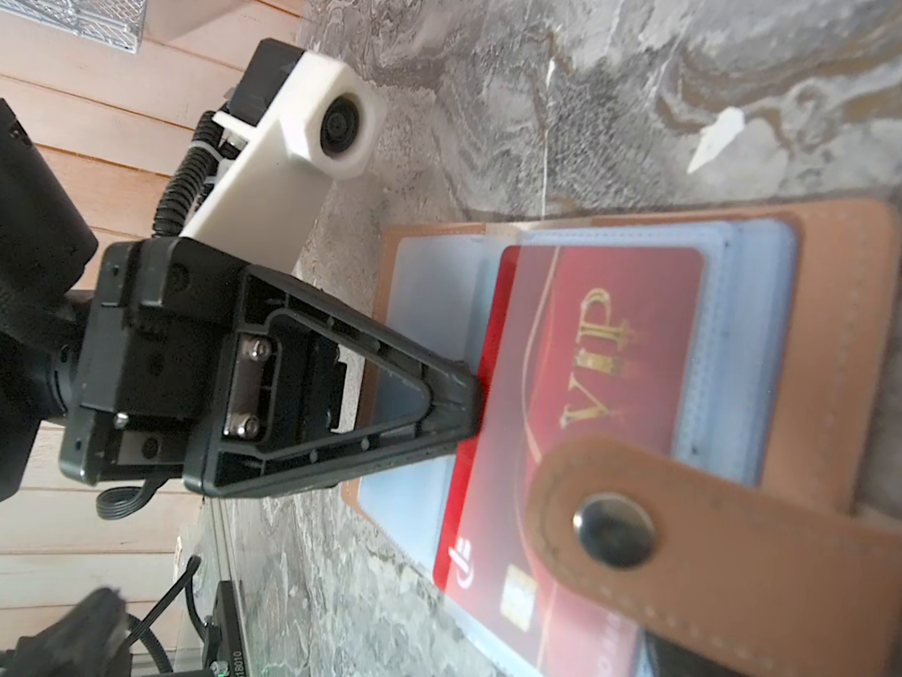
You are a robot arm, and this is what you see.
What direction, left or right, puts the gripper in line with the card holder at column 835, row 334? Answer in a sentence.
With the gripper as reference, the card holder at column 835, row 334 sits to the right.
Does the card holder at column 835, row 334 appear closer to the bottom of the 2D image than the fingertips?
No.
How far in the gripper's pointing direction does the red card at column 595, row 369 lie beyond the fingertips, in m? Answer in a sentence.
Ignoring sideways offset, the red card at column 595, row 369 is ahead of the fingertips along the approach axis by 0.032 m.
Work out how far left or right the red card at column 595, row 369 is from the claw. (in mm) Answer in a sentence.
The sideways correction needed to align the end effector with the red card at column 595, row 369 is 41 mm right.
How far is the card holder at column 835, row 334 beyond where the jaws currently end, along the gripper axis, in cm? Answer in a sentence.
Measured along the approach axis, the fingertips are short of the card holder at column 835, row 334 by 0.7 cm.
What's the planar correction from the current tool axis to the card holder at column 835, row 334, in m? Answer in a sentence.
In gripper coordinates, pointing the fingers straight at the card holder at column 835, row 334 calls for a shift of 0.065 m right and 0.050 m up.
